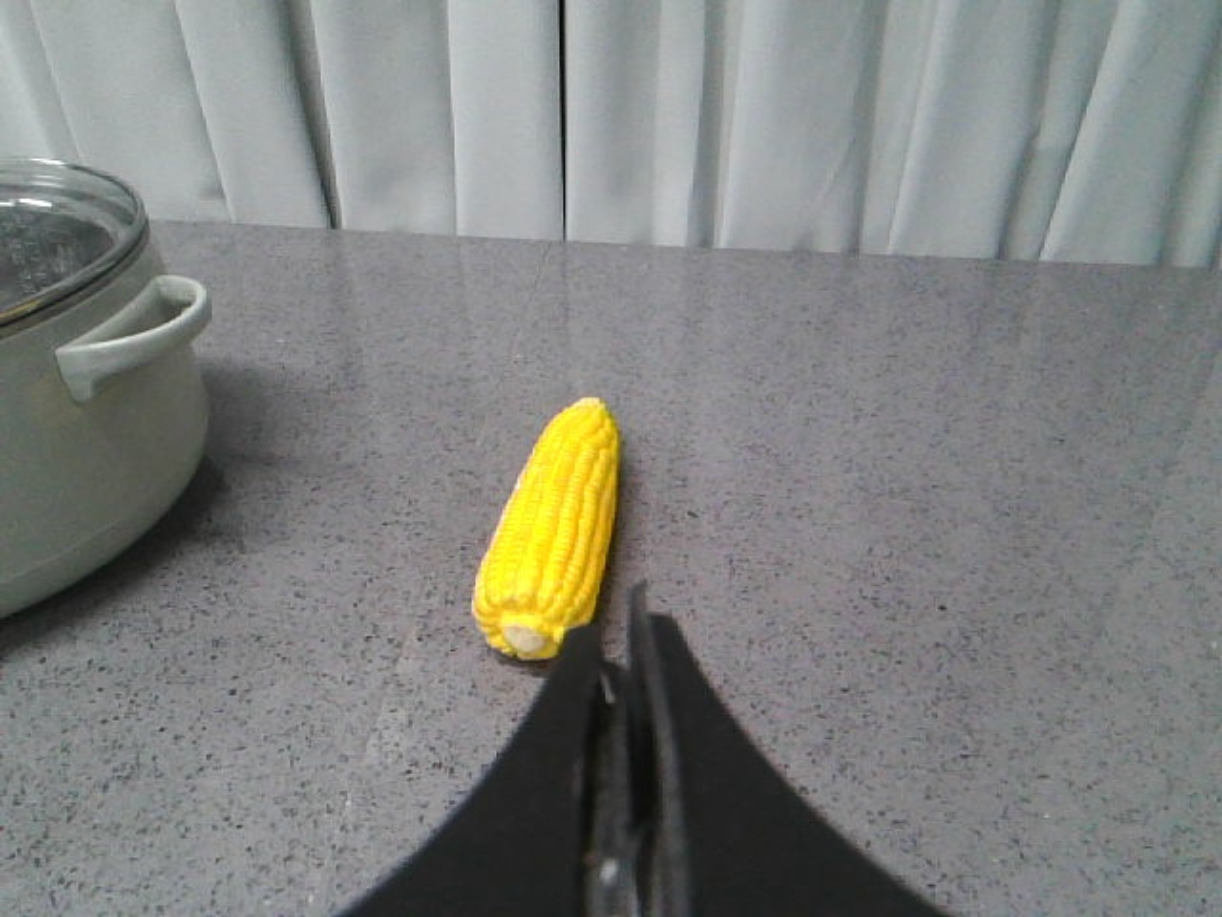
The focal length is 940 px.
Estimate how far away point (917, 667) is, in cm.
39.9
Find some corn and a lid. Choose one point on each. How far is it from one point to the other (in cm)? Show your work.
Corn: pixel (541, 572), depth ~ 38.0 cm
Lid: pixel (73, 220), depth ~ 46.7 cm
Difference in the image plane ~ 28.6 cm
Depth difference = 46.7 - 38.0 = 8.7 cm
Straight-line distance = sqrt(difference in the image plane**2 + depth difference**2) = sqrt(28.6**2 + 8.7**2) = 29.9 cm
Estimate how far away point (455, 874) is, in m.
0.066
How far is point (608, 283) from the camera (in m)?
0.719
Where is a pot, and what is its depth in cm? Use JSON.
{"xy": [104, 402], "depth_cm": 39.1}
